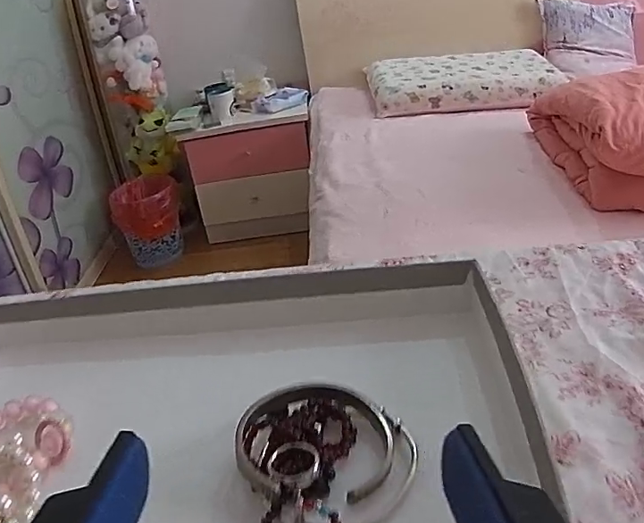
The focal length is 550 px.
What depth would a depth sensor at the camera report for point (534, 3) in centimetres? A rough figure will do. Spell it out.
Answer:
one hundred ninety centimetres
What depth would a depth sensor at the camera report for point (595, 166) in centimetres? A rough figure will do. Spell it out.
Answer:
one hundred six centimetres
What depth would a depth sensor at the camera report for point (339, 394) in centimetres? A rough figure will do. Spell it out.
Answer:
twenty-five centimetres
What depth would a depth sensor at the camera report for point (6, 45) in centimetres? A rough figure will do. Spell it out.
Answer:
one hundred forty-nine centimetres
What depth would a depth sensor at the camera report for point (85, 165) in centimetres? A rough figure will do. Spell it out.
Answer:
two hundred two centimetres
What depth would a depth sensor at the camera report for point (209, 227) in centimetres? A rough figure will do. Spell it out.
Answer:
two hundred seven centimetres
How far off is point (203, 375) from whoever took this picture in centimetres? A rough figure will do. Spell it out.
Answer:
thirty centimetres
